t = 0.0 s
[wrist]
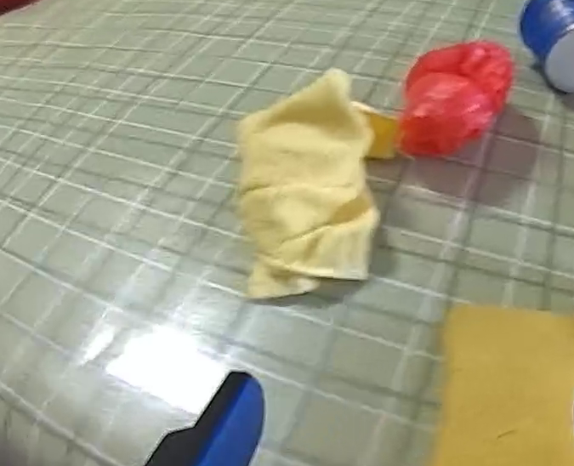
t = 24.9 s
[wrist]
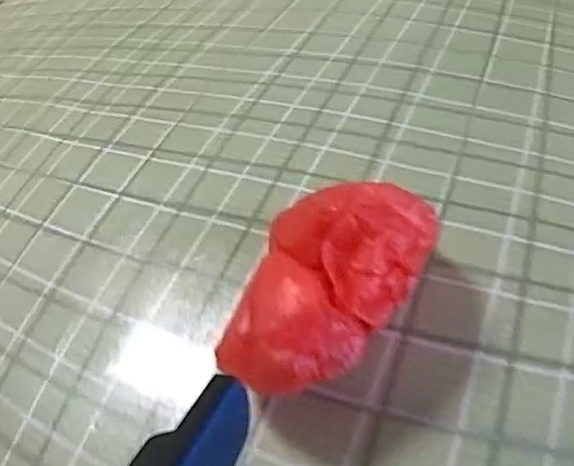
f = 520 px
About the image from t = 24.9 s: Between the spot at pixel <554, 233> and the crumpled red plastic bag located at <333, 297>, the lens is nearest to the crumpled red plastic bag located at <333, 297>.
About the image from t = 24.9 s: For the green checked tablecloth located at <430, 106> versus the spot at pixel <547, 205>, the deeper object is the green checked tablecloth located at <430, 106>.
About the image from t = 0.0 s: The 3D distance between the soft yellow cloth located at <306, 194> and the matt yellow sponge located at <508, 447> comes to 5.7 inches.
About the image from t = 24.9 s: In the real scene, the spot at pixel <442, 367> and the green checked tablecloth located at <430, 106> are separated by 6.6 inches, point to point.
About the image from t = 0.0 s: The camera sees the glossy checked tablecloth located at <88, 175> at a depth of 12.9 inches.
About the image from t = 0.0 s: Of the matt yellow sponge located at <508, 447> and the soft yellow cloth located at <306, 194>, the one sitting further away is the soft yellow cloth.
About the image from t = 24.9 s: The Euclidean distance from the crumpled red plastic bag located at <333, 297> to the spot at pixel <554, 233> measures 4.9 inches.
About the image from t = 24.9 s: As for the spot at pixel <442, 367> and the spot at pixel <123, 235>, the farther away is the spot at pixel <123, 235>.
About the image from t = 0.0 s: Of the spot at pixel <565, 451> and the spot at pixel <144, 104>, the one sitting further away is the spot at pixel <144, 104>.
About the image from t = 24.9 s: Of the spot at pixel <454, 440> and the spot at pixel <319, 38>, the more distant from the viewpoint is the spot at pixel <319, 38>.
